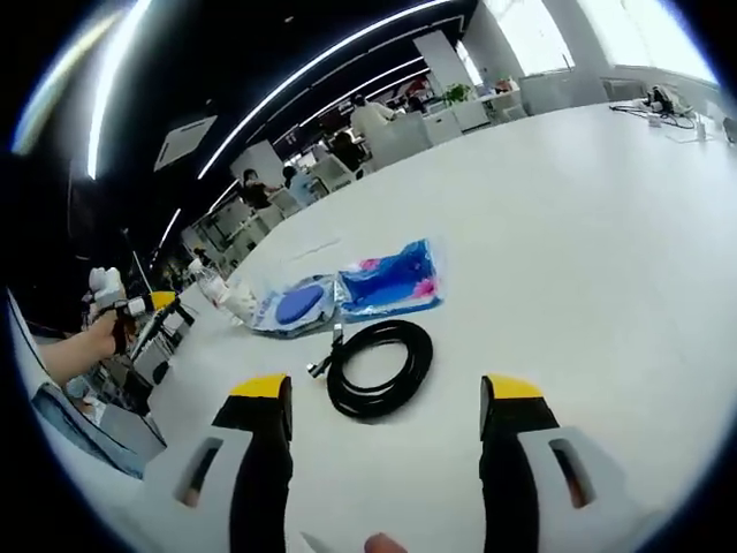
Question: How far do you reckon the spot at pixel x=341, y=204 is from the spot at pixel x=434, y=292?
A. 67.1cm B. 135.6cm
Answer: A

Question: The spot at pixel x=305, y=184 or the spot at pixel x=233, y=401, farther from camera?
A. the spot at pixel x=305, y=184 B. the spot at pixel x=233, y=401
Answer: A

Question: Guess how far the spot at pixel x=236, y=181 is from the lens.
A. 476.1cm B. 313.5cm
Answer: A

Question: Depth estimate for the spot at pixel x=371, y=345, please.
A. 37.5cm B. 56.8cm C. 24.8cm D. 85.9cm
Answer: C

